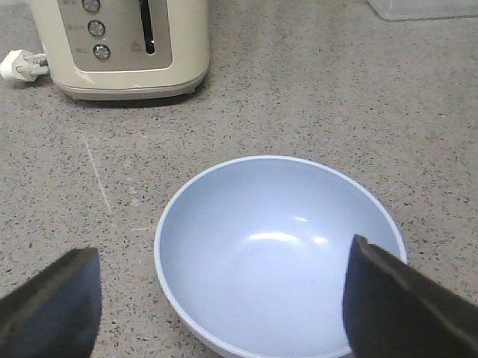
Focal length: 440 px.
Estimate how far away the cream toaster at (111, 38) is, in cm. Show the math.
Actual size ~ 14.2 cm
Opposite edges: (40, 38), (208, 38)
Size in pixels = 208 - 40 = 168 px
Depth = focal length * actual size / size in pixels = 440 * 14.2 / 168 = 37.2 cm
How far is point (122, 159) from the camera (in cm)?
37.1
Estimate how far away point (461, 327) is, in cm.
7.2
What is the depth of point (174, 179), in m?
0.35
